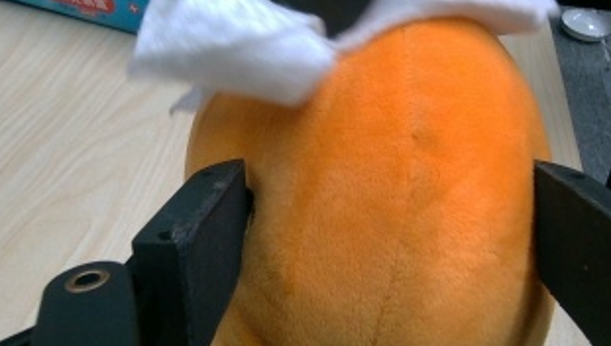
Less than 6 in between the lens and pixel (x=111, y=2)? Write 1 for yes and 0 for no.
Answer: 0
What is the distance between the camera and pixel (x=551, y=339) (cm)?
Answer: Along the camera's viewing axis, pixel (x=551, y=339) is 16.0 cm out.
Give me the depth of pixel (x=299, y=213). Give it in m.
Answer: Pixel (x=299, y=213) has a depth from the camera of 0.081 m.
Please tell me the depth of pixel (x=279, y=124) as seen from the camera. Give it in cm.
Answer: Relative to the camera, pixel (x=279, y=124) sits at a depth of 8.9 cm.
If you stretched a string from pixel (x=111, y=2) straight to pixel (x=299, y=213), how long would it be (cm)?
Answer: The estimated distance from pixel (x=299, y=213) to pixel (x=111, y=2) is 24.9 cm.
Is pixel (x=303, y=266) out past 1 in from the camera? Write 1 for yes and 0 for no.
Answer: 1
